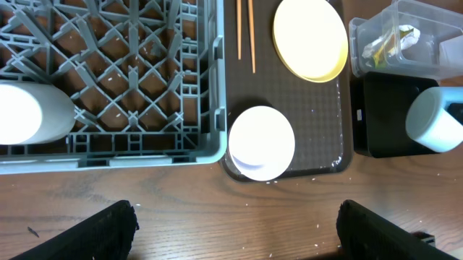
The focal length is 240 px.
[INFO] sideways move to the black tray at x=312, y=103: right by 0.162m
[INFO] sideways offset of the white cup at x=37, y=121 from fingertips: left by 0.189m
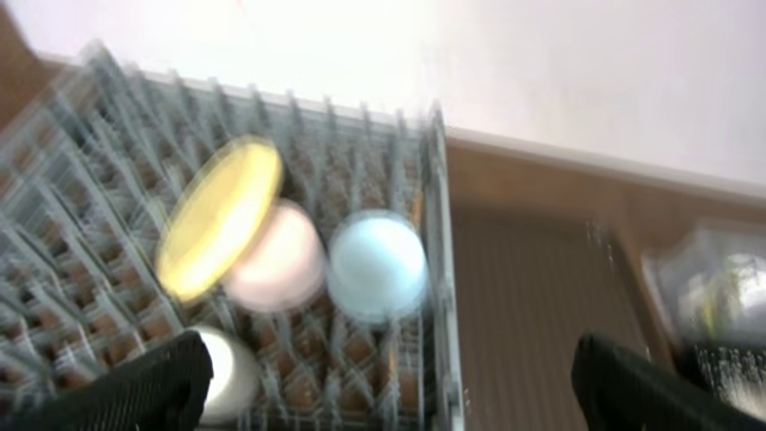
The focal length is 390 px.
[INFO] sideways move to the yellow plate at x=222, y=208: left by 0.159m
